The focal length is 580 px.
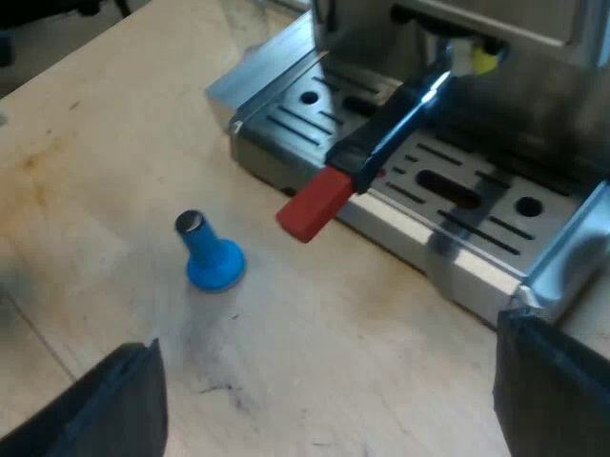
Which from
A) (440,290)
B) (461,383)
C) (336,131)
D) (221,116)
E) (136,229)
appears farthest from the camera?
(221,116)

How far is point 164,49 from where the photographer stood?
719mm

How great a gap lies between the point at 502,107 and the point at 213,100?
0.27 meters

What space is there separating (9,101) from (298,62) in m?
0.38

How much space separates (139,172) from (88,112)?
0.13 meters

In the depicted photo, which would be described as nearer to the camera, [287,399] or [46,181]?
[287,399]

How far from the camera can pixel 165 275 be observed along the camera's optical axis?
0.51 meters

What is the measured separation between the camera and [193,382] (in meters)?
0.45

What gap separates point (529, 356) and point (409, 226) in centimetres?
33.8

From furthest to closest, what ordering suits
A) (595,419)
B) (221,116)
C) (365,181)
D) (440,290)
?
(221,116)
(440,290)
(365,181)
(595,419)

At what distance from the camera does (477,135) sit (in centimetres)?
46.7

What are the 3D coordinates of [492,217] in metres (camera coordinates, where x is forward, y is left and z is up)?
(0.417, -0.128, 0.015)

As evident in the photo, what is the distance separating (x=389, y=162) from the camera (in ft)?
1.53

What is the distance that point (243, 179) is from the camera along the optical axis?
0.56 metres

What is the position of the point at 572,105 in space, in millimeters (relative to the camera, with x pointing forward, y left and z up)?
(410, -180, 93)

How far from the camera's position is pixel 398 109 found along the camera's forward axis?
35.1 cm

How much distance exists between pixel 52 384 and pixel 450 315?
31.7 cm

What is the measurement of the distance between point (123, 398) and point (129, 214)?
500 millimetres

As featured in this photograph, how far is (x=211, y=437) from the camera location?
417mm

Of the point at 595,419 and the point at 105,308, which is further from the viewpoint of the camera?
the point at 105,308

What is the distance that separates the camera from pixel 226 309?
478 mm

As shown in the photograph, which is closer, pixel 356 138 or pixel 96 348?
pixel 356 138

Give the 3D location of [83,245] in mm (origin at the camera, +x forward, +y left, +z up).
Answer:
(550, 216, -6)
